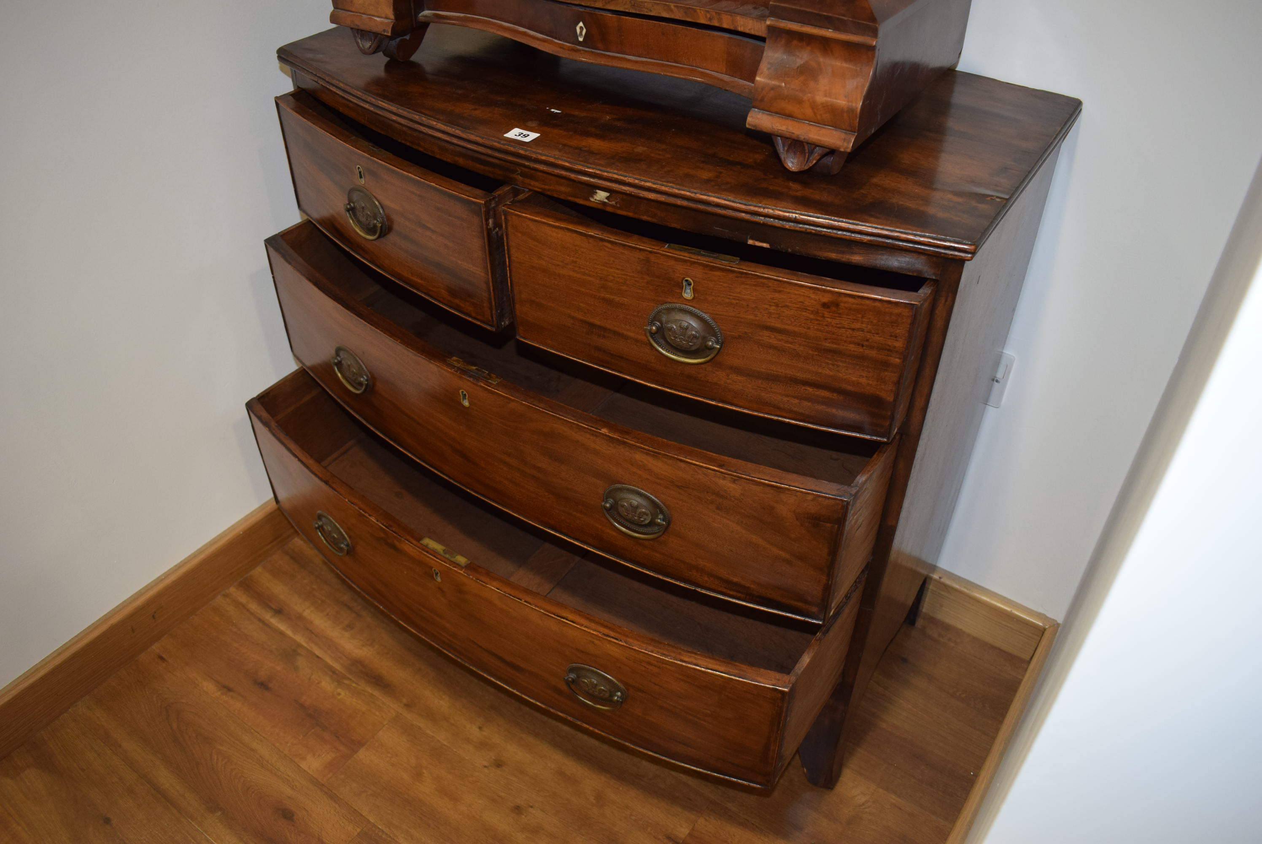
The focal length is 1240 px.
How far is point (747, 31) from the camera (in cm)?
133.1
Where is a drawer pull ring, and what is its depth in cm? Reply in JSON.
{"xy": [684, 334], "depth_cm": 137.3}
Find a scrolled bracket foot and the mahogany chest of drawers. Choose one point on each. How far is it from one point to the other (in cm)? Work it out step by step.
Scrolled bracket foot: pixel (808, 155), depth ≈ 134.3 cm
Mahogany chest of drawers: pixel (640, 379), depth ≈ 145.1 cm
Offset across the image ≈ 29.9 cm
Depth offset = 145.1 - 134.3 = 10.8 cm
Total distance = sqrt(offset across the image^2 + depth offset^2) = sqrt(29.9^2 + 10.8^2) = 31.8 cm
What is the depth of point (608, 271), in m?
1.384
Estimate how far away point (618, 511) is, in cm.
150.6
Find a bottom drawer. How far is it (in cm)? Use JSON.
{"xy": [547, 604], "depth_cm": 157.5}
